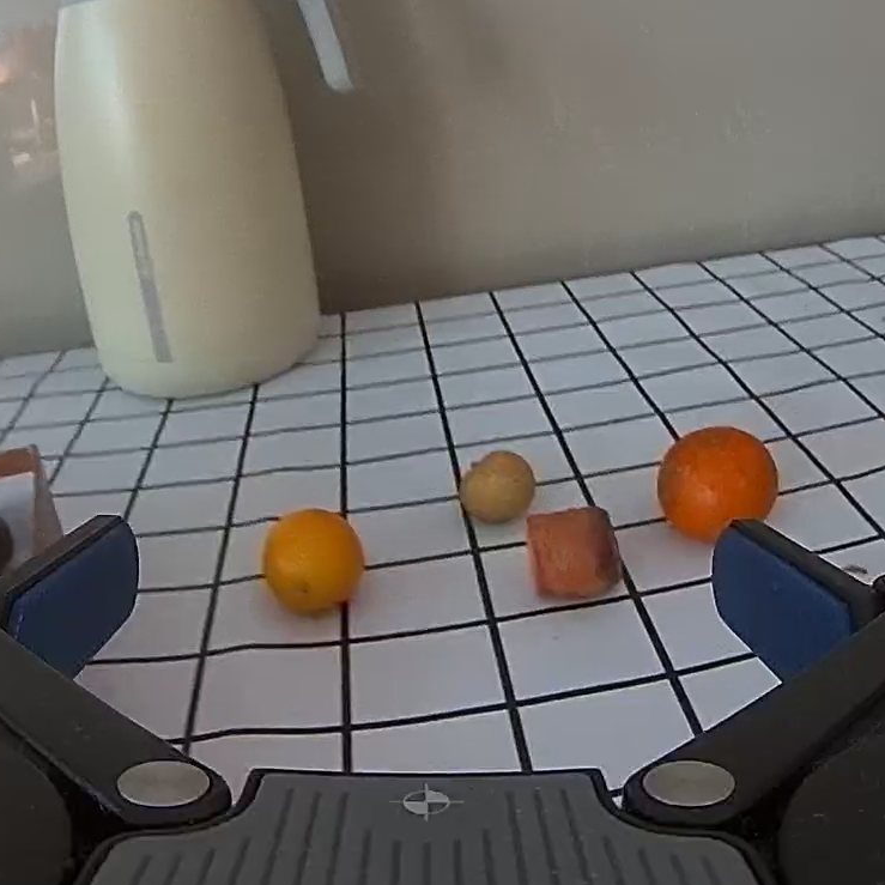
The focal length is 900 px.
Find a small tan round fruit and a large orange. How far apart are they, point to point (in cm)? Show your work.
Small tan round fruit: at (497, 490), depth ≈ 32.2 cm
Large orange: at (716, 474), depth ≈ 28.9 cm
Difference in the image plane ≈ 7.3 cm
Depth difference = 32.2 - 28.9 = 3.3 cm
Straight-line distance = √(difference in the image plane² + depth difference²) = √(7.3² + 3.3²) = 8.0 cm
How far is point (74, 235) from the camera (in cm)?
46.2
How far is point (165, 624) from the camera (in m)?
0.29
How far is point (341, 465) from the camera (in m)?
0.39
